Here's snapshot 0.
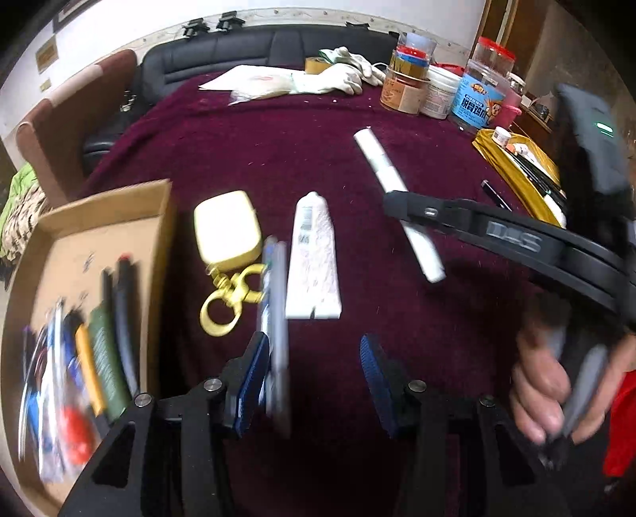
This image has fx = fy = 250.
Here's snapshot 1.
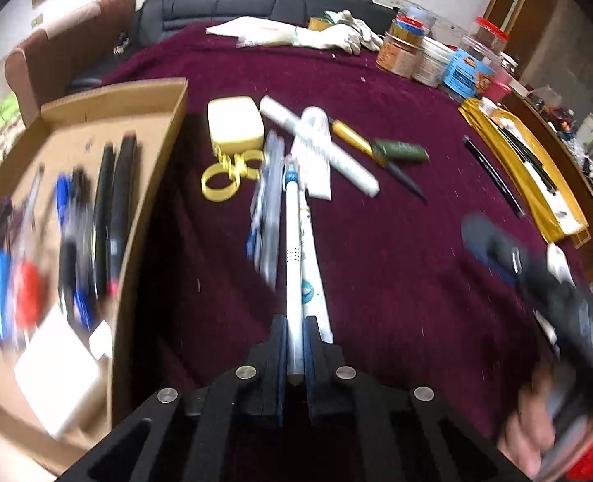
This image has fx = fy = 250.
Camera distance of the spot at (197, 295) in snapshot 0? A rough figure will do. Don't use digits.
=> Seventeen centimetres
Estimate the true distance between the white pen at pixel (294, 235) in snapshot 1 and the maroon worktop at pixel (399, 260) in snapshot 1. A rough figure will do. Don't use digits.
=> Eight centimetres
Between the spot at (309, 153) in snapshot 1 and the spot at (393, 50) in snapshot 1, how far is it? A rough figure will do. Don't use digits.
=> Thirty-eight centimetres
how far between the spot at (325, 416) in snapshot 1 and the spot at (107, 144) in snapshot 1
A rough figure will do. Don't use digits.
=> Twenty-five centimetres
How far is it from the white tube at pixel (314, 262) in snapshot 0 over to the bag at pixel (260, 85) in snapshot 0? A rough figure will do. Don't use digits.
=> Thirty-nine centimetres
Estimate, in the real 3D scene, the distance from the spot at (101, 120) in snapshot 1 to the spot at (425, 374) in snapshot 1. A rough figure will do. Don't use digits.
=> Thirty-eight centimetres
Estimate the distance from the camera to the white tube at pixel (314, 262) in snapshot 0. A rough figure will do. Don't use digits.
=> Nineteen centimetres
